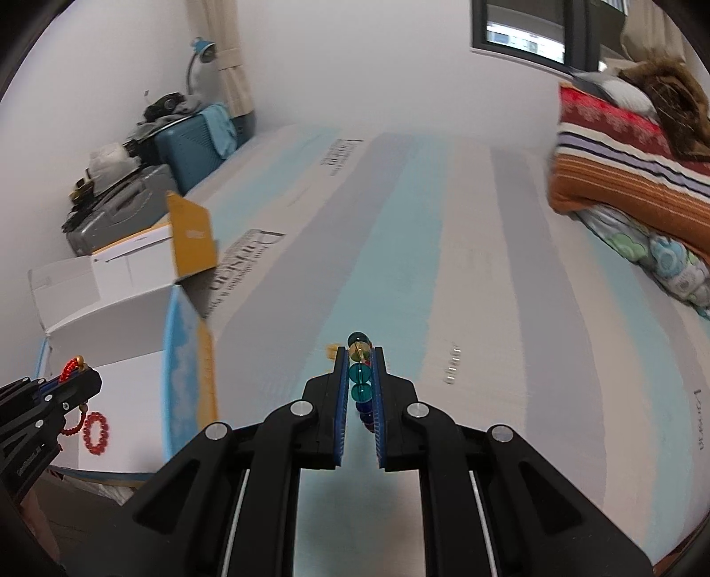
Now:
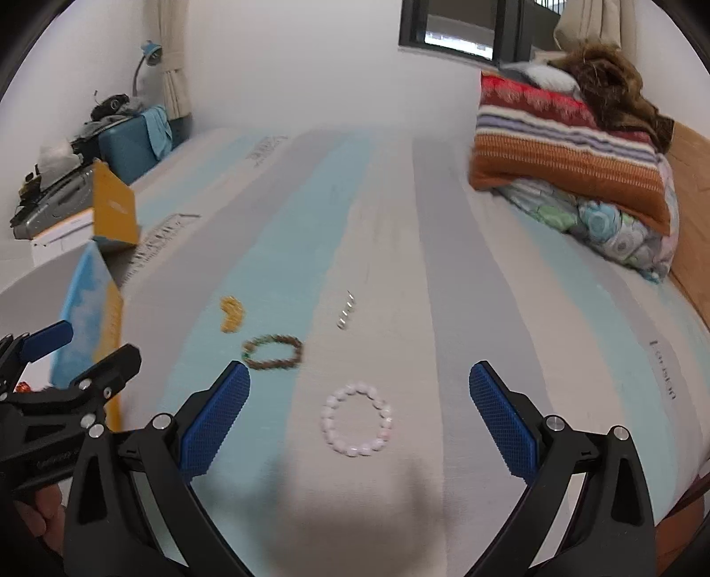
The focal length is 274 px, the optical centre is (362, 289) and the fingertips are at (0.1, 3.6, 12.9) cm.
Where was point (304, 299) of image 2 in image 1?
[411, 349]
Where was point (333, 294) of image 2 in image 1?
[437, 340]
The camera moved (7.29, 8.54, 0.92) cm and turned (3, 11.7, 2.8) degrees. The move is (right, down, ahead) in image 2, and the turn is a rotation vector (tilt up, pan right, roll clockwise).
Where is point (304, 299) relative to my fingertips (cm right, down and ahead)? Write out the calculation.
In image 1: (411, 349)
Lens distortion: small
Corrected for the turn = (411, 349) rotated by (-3, -11.7, -2.8) degrees = (358, 362)
Parallax in y = 362 - 299 = 63 px
Pixels from centre = 362 - 289 = 73 px
Depth = (focal length * move down - pixels from centre * move ahead) / parallax = (274 * 8.54 - 73 * 0.92) / 63 = (2339.96 - 67.16) / 63 = 2272.8 / 63 = 36.1 cm
Right of the camera ~ -7.8 cm
Down from the camera ~ 1.4 cm
From the fingertips = (right, down, depth) - fingertips = (-7.8, 1.4, 36.1) - (0.1, 3.6, 12.9) = (-7.9, -2.2, 23.2) cm
Between the fingers? no
